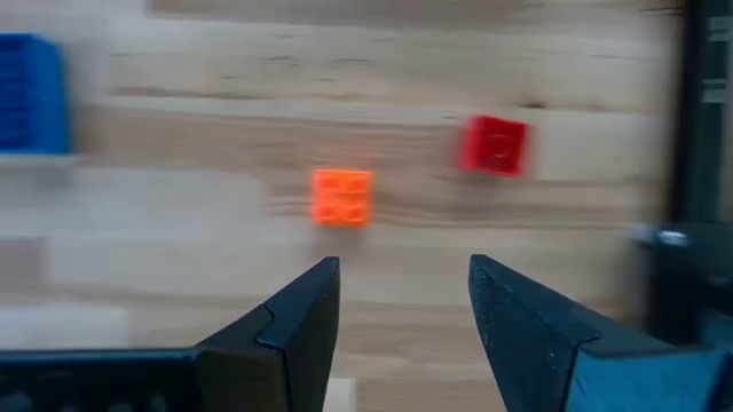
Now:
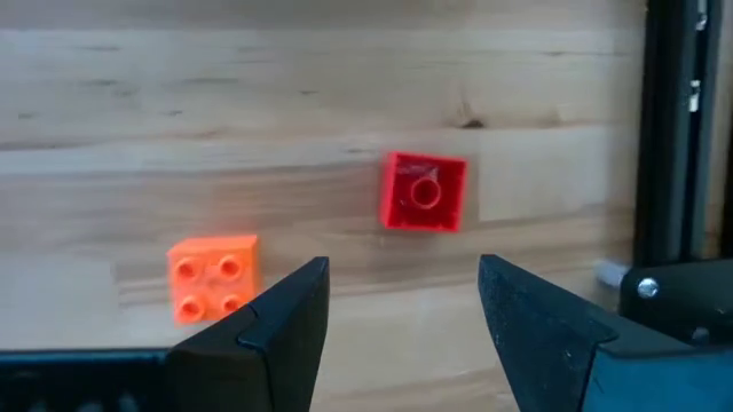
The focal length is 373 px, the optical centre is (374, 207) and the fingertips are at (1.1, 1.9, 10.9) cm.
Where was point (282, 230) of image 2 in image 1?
[390, 170]
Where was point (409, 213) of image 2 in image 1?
[485, 163]
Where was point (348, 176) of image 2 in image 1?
[442, 135]
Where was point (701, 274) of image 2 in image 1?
[724, 232]
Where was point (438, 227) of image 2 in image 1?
[507, 173]
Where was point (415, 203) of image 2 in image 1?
[490, 155]
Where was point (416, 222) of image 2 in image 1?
[490, 168]
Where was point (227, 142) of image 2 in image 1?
[359, 103]
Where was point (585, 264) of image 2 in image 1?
[621, 225]
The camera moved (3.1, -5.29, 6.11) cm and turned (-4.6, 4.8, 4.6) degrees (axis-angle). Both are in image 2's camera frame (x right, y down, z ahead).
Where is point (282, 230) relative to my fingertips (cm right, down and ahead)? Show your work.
In image 1: (390, 170)
Lens distortion: small
With the camera's turn undone = (390, 170) rotated by (4.6, -4.8, -4.6) degrees = (354, 140)
Disparity in y = 140 - 230 = -90 px
Pixels from centre = 140 - 207 = -67 px
Depth = (focal length * move down - pixels from centre * move ahead) / disparity = (373 * (-5.29) - (-67) * 6.11) / (-90) = (-1973.17 - (-409.37)) / (-90) = -1563.8 / (-90) = 17.4 cm
Right of the camera = (x - centre x) * depth / focal length = (282 - 374) * 17.4 / 373 = -4.3 cm
Down from the camera = (y - centre y) * depth / focal length = (230 - 207) * 17.4 / 373 = 1.1 cm
From the fingertips = (right, down, depth) - fingertips = (-4.3, 1.1, 17.4) - (1.1, 1.9, 10.9) = (-5.4, -0.8, 6.5) cm
Between the fingers? no
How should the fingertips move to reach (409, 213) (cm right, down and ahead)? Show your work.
In image 1: (485, 163)
Lens distortion: small
With the camera's turn undone = (485, 163) rotated by (4.6, -4.8, -4.6) degrees = (448, 126)
Disparity in y = 126 - 213 = -87 px
Pixels from centre = 126 - 207 = -81 px
Depth = (focal length * move down - pixels from centre * move ahead) / disparity = (373 * (-5.29) - (-81) * 6.11) / (-87) = (-1973.17 - (-494.91)) / (-87) = -1478.26 / (-87) = 17.0 cm
Right of the camera = (x - centre x) * depth / focal length = (409 - 374) * 17.0 / 373 = 1.6 cm
Down from the camera = (y - centre y) * depth / focal length = (213 - 207) * 17.0 / 373 = 0.3 cm
From the fingertips = (right, down, depth) - fingertips = (1.6, 0.3, 17.0) - (1.1, 1.9, 10.9) = (0.5, -1.6, 6.1) cm
Between the fingers? no
